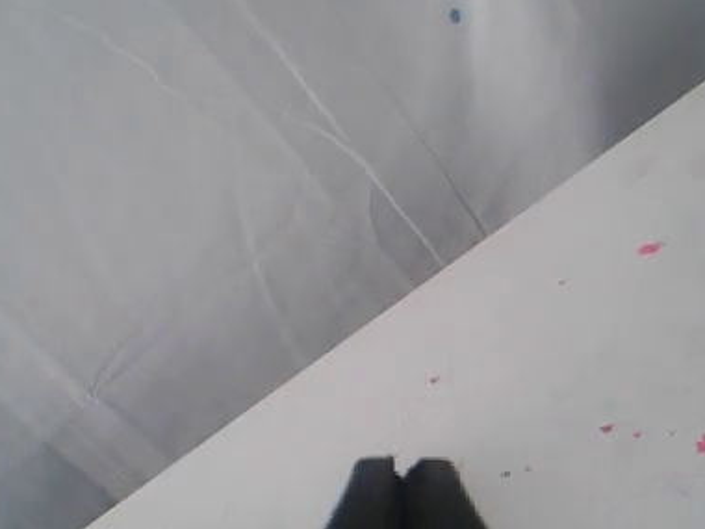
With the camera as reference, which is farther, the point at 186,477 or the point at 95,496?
the point at 95,496

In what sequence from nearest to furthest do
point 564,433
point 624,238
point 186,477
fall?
1. point 564,433
2. point 624,238
3. point 186,477

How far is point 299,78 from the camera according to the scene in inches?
29.09

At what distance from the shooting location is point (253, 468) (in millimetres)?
662

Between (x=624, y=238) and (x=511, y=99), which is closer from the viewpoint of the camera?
(x=624, y=238)

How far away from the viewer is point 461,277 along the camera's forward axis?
0.710 metres

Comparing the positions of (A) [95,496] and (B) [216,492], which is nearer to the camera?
(B) [216,492]

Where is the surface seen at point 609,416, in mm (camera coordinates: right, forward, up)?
(141, 496, -84)

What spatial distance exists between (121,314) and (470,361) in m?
0.324

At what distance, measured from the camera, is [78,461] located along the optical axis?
2.697ft

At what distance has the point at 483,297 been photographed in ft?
2.187

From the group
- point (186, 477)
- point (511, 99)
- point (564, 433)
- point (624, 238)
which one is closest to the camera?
point (564, 433)

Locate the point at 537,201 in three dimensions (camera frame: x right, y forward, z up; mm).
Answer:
(166, 816, 57)

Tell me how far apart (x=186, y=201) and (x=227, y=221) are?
0.037m

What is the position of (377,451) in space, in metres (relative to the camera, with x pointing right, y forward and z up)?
(0.016, 0.591, -0.122)

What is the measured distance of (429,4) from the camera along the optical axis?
0.737 metres

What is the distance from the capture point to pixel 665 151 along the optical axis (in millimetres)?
690

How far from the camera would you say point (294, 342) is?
822 mm

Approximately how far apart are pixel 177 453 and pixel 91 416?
0.083m

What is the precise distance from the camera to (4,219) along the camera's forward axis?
0.743m

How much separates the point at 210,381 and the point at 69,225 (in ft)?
0.598

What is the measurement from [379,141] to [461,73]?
89 millimetres

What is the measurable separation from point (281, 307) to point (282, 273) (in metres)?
0.032
